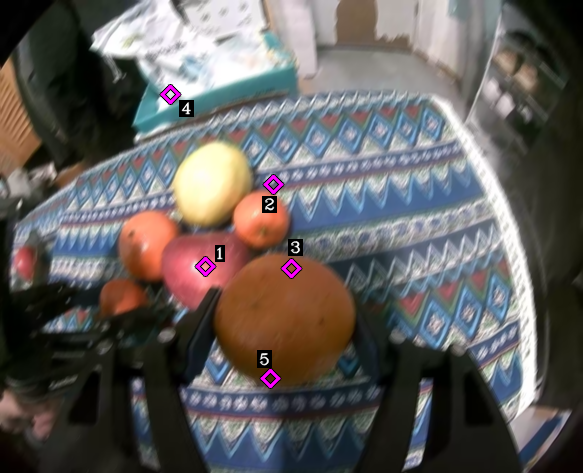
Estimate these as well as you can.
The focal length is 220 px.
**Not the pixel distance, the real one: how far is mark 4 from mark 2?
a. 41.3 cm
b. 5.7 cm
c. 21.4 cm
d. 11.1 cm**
a.

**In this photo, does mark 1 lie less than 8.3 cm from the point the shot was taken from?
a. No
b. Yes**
a.

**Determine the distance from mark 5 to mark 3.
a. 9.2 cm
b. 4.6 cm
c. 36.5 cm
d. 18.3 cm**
b.

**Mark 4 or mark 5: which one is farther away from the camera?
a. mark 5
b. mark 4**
b.

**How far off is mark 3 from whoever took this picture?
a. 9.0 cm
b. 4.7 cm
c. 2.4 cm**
a.

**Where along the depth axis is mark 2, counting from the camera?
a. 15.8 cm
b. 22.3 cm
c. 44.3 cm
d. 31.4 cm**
b.

